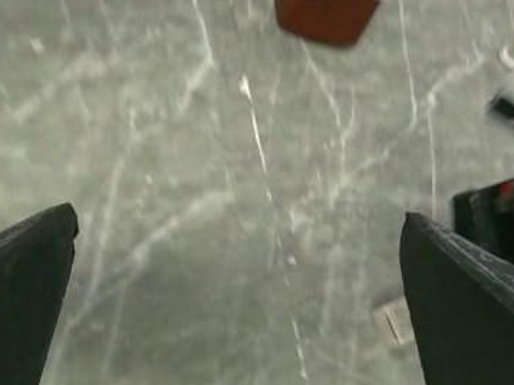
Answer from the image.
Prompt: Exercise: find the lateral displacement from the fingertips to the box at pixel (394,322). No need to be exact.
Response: Close to 5 inches to the right.

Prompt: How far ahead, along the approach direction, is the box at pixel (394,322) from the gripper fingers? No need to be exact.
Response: Estimated 4 inches.

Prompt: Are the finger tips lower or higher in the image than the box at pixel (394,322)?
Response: In the image, the finger tips appear higher than the box at pixel (394,322).

